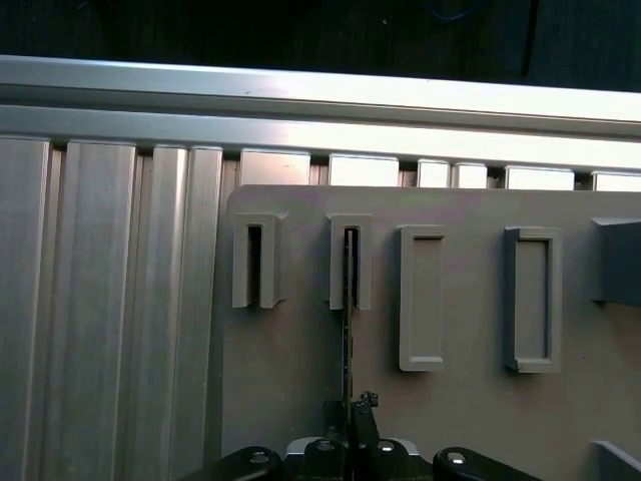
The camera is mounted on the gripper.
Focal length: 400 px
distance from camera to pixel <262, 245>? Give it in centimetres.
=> 14.7
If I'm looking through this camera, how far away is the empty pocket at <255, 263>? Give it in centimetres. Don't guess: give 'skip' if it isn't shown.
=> 15.5
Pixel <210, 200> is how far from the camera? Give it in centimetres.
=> 17.7
